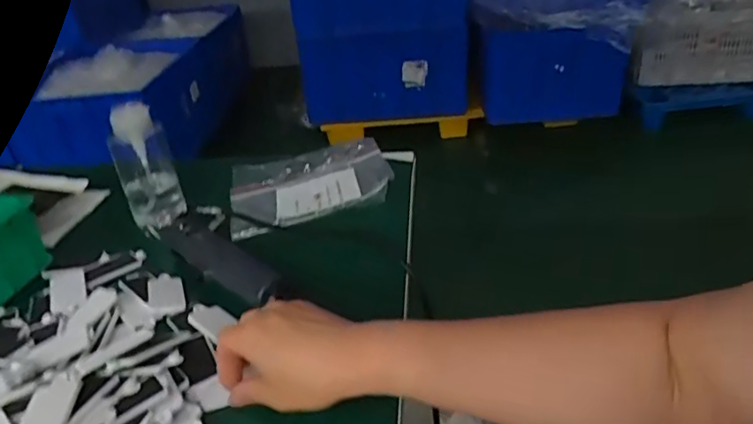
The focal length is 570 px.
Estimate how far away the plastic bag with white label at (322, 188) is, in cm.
71.5
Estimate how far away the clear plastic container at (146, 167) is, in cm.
66.4
